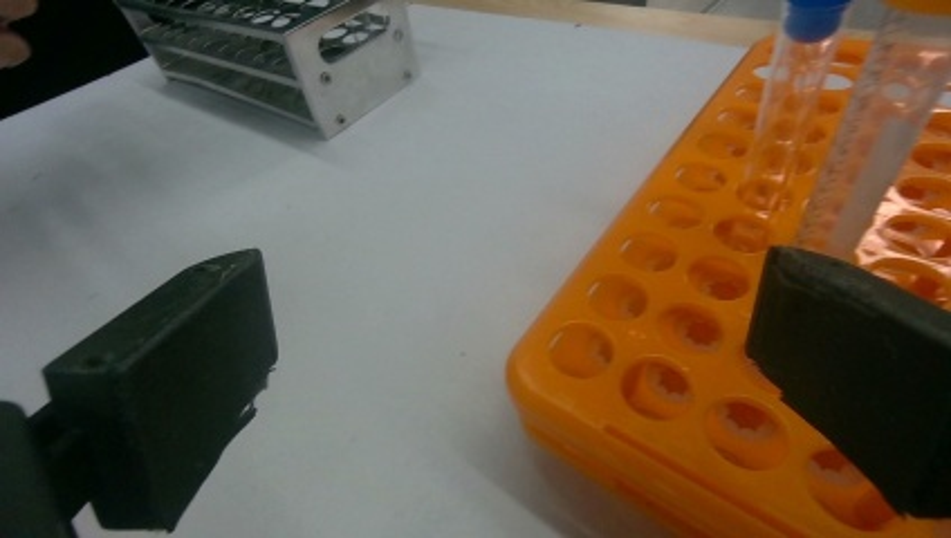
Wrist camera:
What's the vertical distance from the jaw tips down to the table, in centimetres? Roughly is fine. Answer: 8
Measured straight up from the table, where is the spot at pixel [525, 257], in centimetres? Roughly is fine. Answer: 0
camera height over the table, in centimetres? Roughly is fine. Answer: 17
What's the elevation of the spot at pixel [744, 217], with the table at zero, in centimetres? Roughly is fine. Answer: 5
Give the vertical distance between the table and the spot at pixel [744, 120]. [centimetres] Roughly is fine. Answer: 5
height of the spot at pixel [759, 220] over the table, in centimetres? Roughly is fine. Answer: 5
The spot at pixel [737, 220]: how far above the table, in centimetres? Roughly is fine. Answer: 5
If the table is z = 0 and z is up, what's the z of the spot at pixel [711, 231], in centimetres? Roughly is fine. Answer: 5
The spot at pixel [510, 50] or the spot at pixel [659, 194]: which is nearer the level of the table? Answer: spot at pixel [510, 50]
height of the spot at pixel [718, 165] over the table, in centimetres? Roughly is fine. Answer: 5
